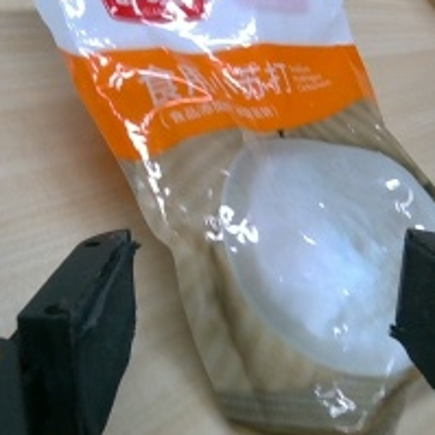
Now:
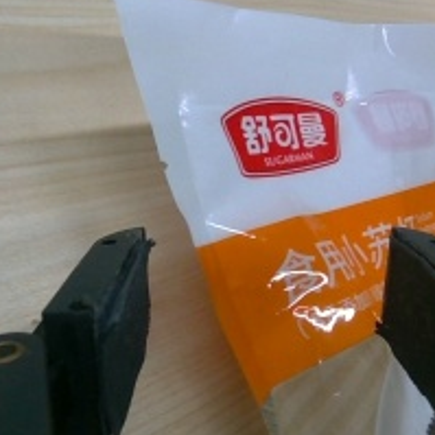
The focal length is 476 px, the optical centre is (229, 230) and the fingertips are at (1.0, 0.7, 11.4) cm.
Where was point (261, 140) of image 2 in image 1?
out of view
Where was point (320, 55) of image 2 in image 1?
out of view
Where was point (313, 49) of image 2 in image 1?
out of view
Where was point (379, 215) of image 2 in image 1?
[248, 59]
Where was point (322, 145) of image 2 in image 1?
[189, 2]
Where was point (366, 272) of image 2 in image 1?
[232, 97]
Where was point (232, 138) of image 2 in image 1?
out of view
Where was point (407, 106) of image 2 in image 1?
out of view
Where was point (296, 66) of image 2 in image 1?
out of view
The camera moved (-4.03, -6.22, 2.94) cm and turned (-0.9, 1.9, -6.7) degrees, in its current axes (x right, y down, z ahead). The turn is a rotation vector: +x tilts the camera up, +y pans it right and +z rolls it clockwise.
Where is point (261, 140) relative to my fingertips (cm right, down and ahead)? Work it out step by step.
Match in image 1: out of view, so can't triangulate
Depth ≈ 12.6 cm
Right of the camera = (x - centre x) * depth / focal length = (261 - 229) * 12.6 / 476 = 0.8 cm
Down from the camera = (y - centre y) * depth / focal length = (140 - 230) * 12.6 / 476 = -2.4 cm
From the fingertips = (right, down, depth) - fingertips = (0.8, -2.4, 12.6) - (1.0, 0.7, 11.4) = (-0.2, -3.1, 1.2) cm
Would closing now pinch that exact spot? no
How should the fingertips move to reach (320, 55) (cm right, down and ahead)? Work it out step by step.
Match in image 1: out of view, so can't triangulate
Depth ≈ 14.5 cm
Right of the camera = (x - centre x) * depth / focal length = (320 - 229) * 14.5 / 476 = 2.8 cm
Down from the camera = (y - centre y) * depth / focal length = (55 - 230) * 14.5 / 476 = -5.3 cm
From the fingertips = (right, down, depth) - fingertips = (2.8, -5.3, 14.5) - (1.0, 0.7, 11.4) = (1.8, -6.0, 3.1) cm
Would closing now pinch that exact spot? no
